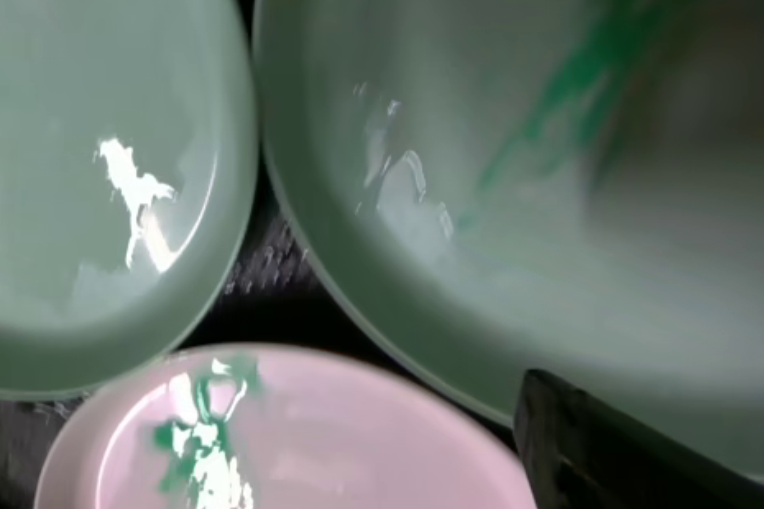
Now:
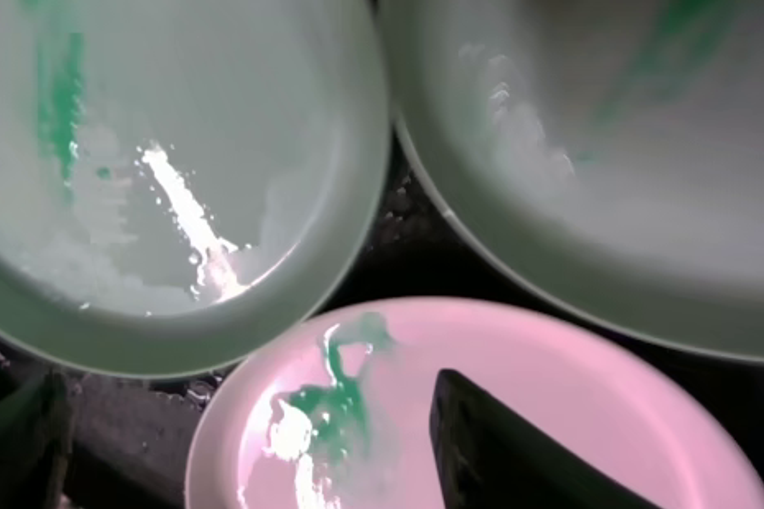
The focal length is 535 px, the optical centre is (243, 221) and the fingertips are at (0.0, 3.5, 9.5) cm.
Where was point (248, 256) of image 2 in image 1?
[117, 280]
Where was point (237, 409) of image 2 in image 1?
[99, 430]
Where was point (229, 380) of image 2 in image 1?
[86, 404]
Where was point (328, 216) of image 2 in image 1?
[199, 247]
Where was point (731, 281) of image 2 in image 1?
[592, 368]
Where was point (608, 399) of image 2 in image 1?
[473, 473]
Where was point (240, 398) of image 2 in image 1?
[102, 420]
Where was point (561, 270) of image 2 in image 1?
[431, 335]
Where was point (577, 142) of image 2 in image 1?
[458, 205]
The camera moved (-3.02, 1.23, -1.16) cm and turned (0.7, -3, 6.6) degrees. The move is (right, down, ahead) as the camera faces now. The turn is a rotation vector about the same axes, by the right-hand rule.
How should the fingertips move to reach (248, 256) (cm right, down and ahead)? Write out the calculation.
Same point in image 1: (117, 280)
Lens distortion: small
With the camera's turn undone = (117, 280) rotated by (-0.7, 3, -6.6) degrees = (154, 298)
Shift in x = 154 - 248 = -94 px
Pixels from centre = 154 - 243 = -89 px
Depth = (focal length * move right - pixels from centre * move ahead) / shift = (535 * (-3.02) - (-89) * (-1.16)) / (-94) = (-1615.7 - 103.24) / (-94) = -1718.94 / (-94) = 18.3 cm
Right of the camera = (x - centre x) * depth / focal length = (248 - 243) * 18.3 / 535 = 0.2 cm
Down from the camera = (y - centre y) * depth / focal length = (256 - 221) * 18.3 / 535 = 1.2 cm
Offset = (right, down, depth) - fingertips = (0.2, 1.2, 18.3) - (0.0, 3.5, 9.5) = (0.2, -2.3, 8.8) cm
Would the fingertips close on that exact spot? no
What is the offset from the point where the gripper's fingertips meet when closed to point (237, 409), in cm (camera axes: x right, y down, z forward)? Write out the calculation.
Same point in image 1: (99, 430)
Lens distortion: small
With the camera's turn undone = (99, 430) rotated by (-0.7, 3, -6.6) degrees = (153, 449)
Shift in x = 153 - 237 = -84 px
Pixels from centre = 153 - 243 = -90 px
Depth = (focal length * move right - pixels from centre * move ahead) / shift = (535 * (-3.02) - (-90) * (-1.16)) / (-84) = (-1615.7 - 104.4) / (-84) = -1720.1 / (-84) = 20.5 cm
Right of the camera = (x - centre x) * depth / focal length = (237 - 243) * 20.5 / 535 = -0.2 cm
Down from the camera = (y - centre y) * depth / focal length = (409 - 221) * 20.5 / 535 = 7.2 cm
Offset = (right, down, depth) - fingertips = (-0.2, 7.2, 20.5) - (0.0, 3.5, 9.5) = (-0.2, 3.7, 11.0) cm
Would the fingertips close on that exact spot? no
